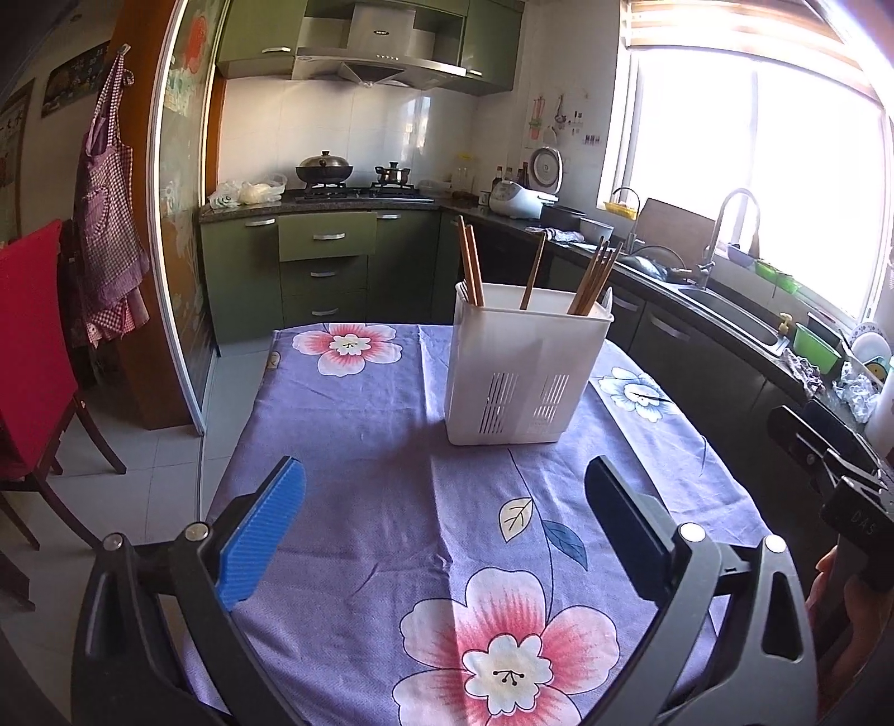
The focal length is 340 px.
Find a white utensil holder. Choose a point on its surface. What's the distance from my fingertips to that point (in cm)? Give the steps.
Where the fingertips would meet: pixel (443, 455), depth ≈ 13.1 cm
White utensil holder: pixel (519, 371), depth ≈ 30.5 cm
Forward = object depth - fingertip depth = 30.5 - 13.1 = 17.4 cm
Right of the fingertips ≈ 6.8 cm
Down from the fingertips ≈ -3.0 cm
Distance = √(forward² + right² + down²) = √(17.4² + 6.8² + (-3.0)²) = 18.9 cm
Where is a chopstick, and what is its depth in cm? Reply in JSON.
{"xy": [526, 298], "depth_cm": 32.4}
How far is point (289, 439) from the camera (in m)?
0.33
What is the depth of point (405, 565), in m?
0.23
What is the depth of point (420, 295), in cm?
200.7
